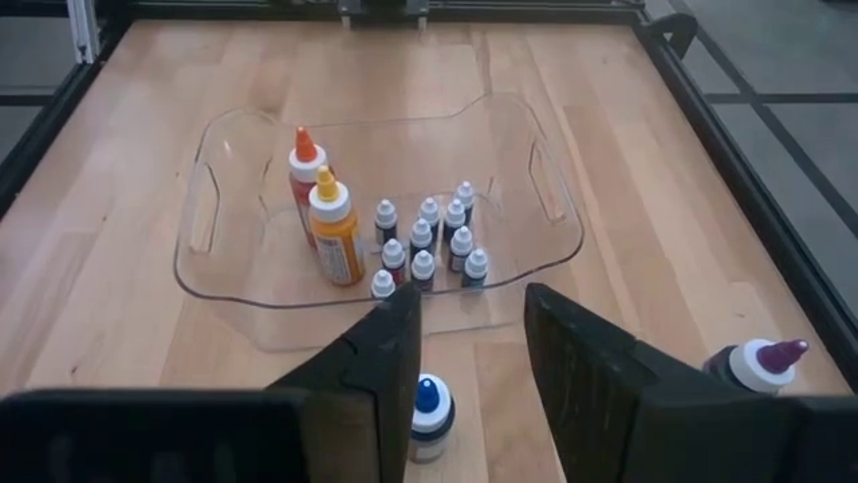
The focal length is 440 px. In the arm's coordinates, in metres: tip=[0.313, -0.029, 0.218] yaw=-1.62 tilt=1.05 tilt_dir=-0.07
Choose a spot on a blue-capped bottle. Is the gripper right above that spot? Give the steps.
Blue-capped bottle: pixel (429, 405)
Going straight down, the gripper lands: below the image
Gap right in the image ~ -0.005 m
Gap up in the image ~ 0.025 m
Image right, in the arm's axes = (cos(yaw), sin(yaw)) = (cos(-1.62), sin(-1.62)) = (-0.049, -0.999)
Image up, in the arm's axes = (-sin(yaw), cos(yaw)) = (0.999, -0.049)
Move = gap right * image right + gap up * image up = -0.005 * (-0.049, -0.999) + 0.025 * (0.999, -0.049) = (0.025, 0.004) m
Target = tip + move = (0.313, -0.029) + (0.025, 0.004) = (0.338, -0.025) m
Length of the move = sqrt(0.025**2 + 0.004**2) = 0.025 m
Lined up (within 0.02 m)? 0.025 >= 0.02, so no
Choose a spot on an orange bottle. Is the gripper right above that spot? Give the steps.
Orange bottle: pixel (333, 235)
Going straight down, the gripper lands: below the image
Gap right in the image ~ -0.073 m
Gap up in the image ~ 0.148 m
Image right, in the arm's axes = (cos(yaw), sin(yaw)) = (cos(-1.62), sin(-1.62)) = (-0.049, -0.999)
Image up, in the arm's axes = (-sin(yaw), cos(yaw)) = (0.999, -0.049)
Move = gap right * image right + gap up * image up = -0.073 * (-0.049, -0.999) + 0.148 * (0.999, -0.049) = (0.151, 0.066) m
Target = tip + move = (0.313, -0.029) + (0.151, 0.066) = (0.464, 0.037) m
Length of the move = sqrt(0.151**2 + 0.066**2) = 0.165 m
Lined up (within 0.02 m)? 0.165 >= 0.02, so no
